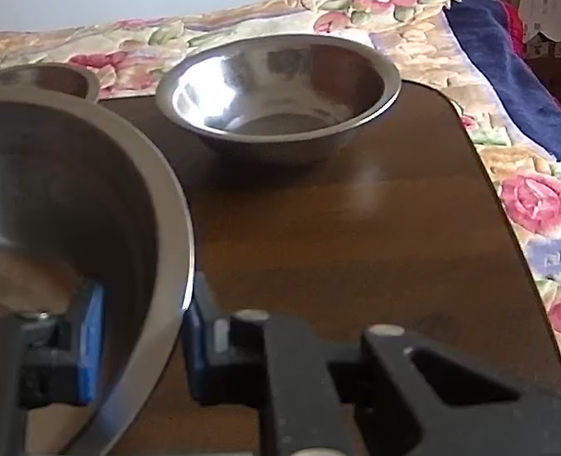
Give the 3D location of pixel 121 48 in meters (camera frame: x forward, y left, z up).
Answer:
(1.050, 0.295, 0.337)

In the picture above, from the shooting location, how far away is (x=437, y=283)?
0.207 m

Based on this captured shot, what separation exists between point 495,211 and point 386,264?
0.183 feet

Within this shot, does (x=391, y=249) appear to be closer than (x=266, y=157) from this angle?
Yes

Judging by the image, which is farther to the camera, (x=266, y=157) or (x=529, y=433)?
(x=266, y=157)

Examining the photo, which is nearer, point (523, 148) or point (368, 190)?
point (368, 190)

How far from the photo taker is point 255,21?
1072mm

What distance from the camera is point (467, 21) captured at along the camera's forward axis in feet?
3.180

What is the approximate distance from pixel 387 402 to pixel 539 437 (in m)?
0.022

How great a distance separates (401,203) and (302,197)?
0.042 meters

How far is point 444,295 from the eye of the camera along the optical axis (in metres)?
0.202

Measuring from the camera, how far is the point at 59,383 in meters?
0.085

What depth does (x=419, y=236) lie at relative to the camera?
0.227 meters

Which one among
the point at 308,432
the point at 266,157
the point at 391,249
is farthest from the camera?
the point at 266,157

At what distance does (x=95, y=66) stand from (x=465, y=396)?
1.029m

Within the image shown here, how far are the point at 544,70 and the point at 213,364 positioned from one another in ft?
5.313

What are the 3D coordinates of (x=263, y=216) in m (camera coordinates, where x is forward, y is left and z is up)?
(0.244, 0.007, 0.005)

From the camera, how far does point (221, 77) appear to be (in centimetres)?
28.7

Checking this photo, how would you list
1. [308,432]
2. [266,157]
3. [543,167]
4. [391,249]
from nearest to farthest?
[308,432], [391,249], [266,157], [543,167]

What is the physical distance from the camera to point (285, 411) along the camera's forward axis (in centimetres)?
6.9

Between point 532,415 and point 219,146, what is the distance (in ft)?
0.696

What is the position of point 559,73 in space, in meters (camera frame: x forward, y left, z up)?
(1.473, -0.786, 0.384)

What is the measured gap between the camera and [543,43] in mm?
1474
